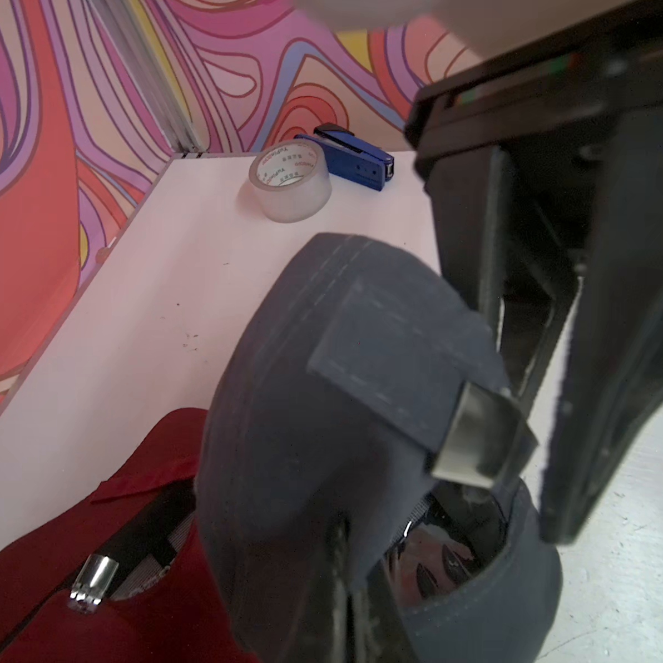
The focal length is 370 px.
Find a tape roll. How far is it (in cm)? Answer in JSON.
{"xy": [288, 170], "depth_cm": 48.8}
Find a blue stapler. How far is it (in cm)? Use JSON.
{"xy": [359, 161], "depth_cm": 47.6}
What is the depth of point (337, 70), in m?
0.524
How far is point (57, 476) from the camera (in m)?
0.348
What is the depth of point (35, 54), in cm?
44.4
